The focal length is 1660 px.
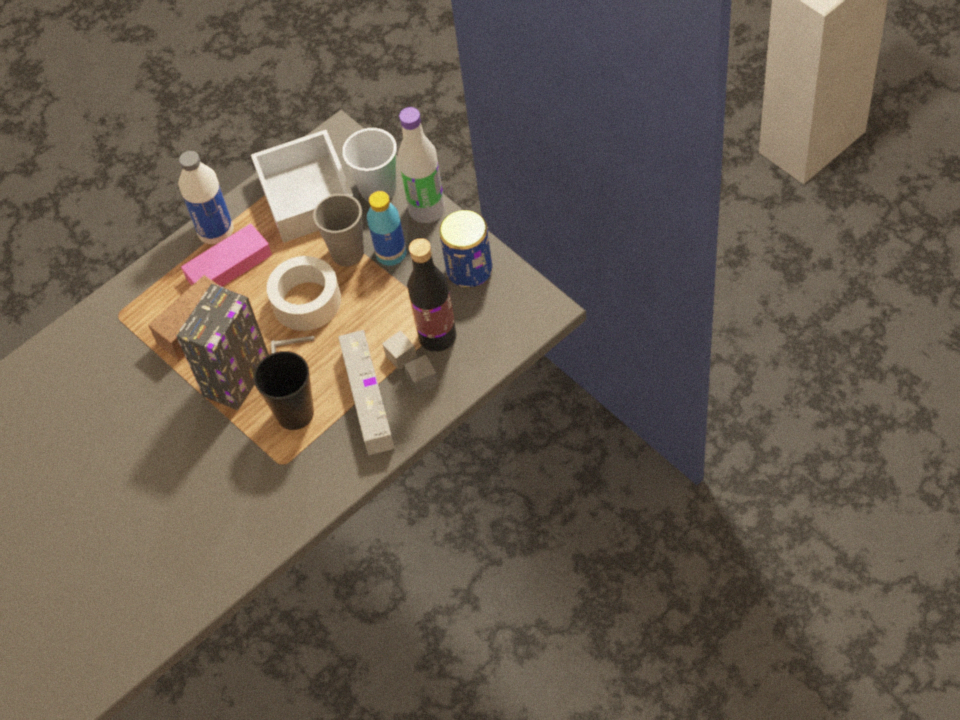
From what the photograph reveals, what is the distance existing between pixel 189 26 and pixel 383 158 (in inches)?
68.25

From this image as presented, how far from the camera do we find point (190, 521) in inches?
95.41

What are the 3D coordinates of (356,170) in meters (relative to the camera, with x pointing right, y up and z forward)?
(-0.196, 0.300, 2.625)

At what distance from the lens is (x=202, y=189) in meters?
2.58

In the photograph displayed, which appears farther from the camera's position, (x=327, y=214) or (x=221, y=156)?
(x=221, y=156)

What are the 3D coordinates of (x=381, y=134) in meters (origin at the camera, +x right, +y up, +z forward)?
(-0.158, 0.362, 2.661)

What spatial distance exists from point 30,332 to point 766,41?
1.89 meters

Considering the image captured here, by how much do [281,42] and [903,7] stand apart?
154.9 cm

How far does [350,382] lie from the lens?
8.118 ft

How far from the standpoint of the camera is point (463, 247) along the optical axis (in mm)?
2511

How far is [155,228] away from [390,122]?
0.62 meters

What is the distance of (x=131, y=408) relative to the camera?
2537mm

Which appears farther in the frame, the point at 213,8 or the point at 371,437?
the point at 213,8

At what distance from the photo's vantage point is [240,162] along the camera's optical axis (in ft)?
13.09

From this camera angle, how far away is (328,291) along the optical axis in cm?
256.1

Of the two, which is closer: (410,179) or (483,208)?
(410,179)

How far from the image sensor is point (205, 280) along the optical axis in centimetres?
258.4
